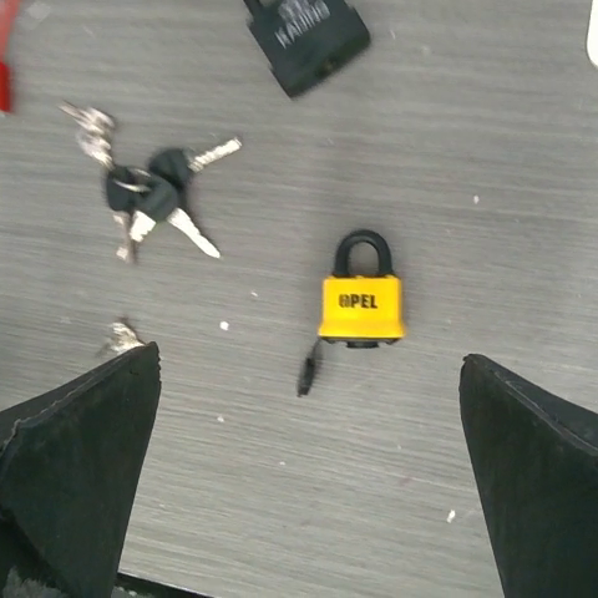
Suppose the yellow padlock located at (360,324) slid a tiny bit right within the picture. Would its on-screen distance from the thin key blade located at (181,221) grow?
Yes.
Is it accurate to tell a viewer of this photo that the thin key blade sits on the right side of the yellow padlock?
No.
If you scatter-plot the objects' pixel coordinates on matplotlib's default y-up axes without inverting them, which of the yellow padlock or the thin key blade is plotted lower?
The thin key blade.
